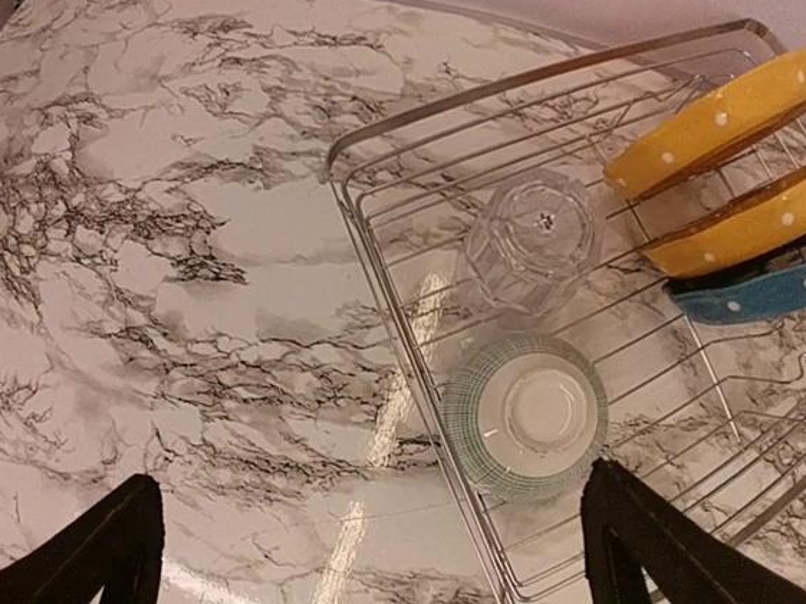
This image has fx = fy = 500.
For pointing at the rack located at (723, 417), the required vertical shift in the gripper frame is down.
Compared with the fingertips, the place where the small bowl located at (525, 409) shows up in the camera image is higher.
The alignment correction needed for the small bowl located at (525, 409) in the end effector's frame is 9cm right and 9cm down.
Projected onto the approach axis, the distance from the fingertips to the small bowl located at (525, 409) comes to 13cm.
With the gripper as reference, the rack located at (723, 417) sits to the right.
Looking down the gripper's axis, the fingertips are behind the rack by 15cm.
